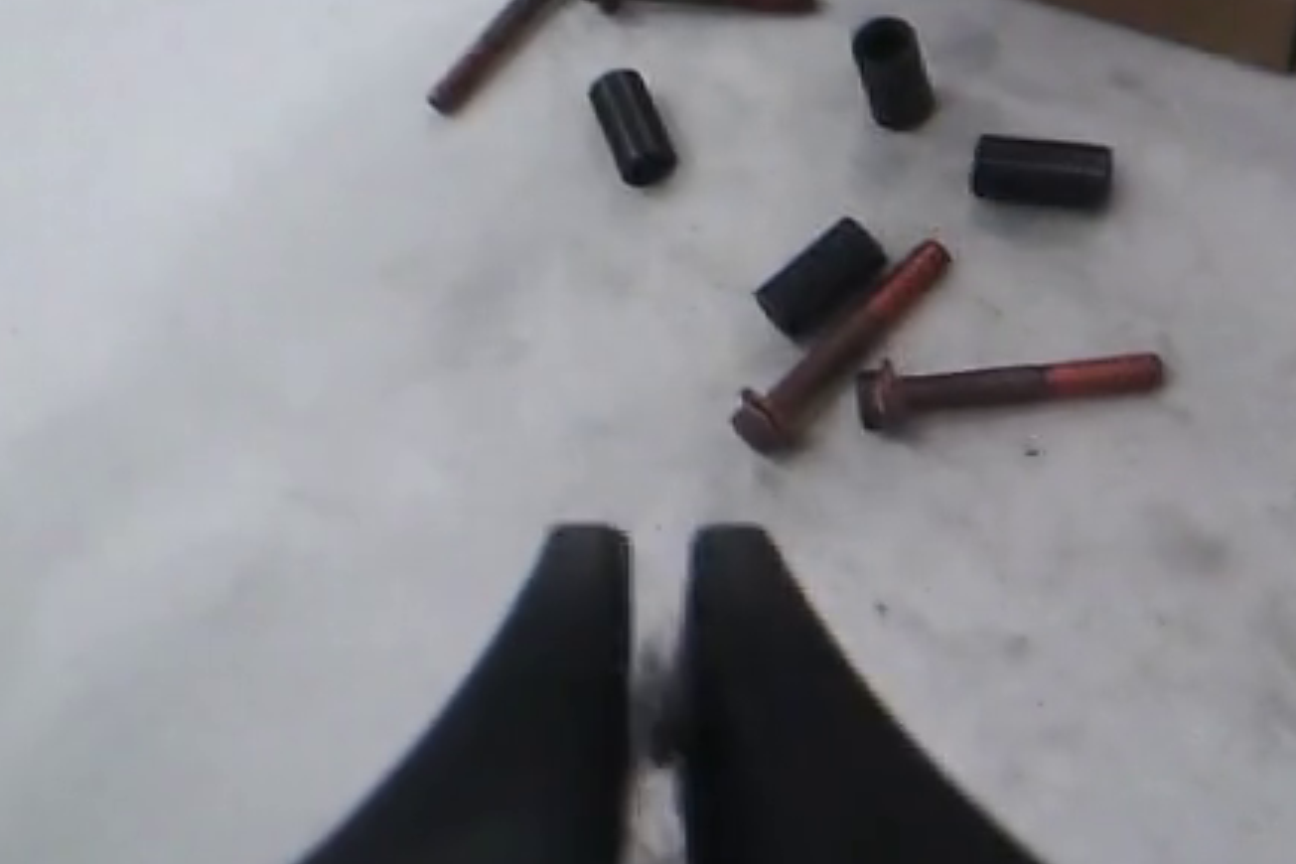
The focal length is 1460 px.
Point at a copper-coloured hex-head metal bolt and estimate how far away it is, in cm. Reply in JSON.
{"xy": [770, 418], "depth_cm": 37.2}
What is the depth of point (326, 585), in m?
0.405
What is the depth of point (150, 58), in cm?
52.6
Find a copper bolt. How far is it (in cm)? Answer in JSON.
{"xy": [889, 397], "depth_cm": 36.5}
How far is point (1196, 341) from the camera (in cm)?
36.3
